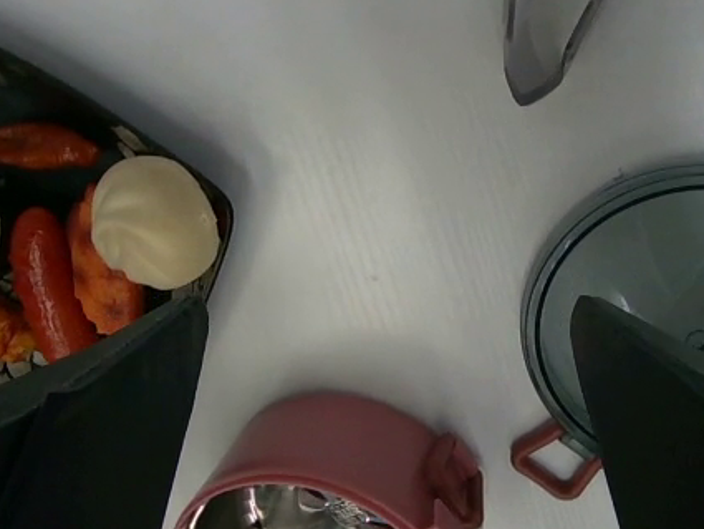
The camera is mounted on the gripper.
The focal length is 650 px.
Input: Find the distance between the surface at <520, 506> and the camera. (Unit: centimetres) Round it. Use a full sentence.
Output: The surface at <520, 506> appears at a camera distance of 33 cm.
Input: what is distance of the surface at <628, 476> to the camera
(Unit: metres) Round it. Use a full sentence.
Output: The depth of the surface at <628, 476> is 0.12 m.
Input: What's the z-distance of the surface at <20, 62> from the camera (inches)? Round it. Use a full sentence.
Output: The range from the camera to the surface at <20, 62> is 12 in.
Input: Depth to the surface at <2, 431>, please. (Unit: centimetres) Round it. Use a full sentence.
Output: The distance between the lens and the surface at <2, 431> is 8 cm.
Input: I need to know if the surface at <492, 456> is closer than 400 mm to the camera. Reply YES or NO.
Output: YES
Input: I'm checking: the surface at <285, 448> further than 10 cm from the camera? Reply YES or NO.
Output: YES
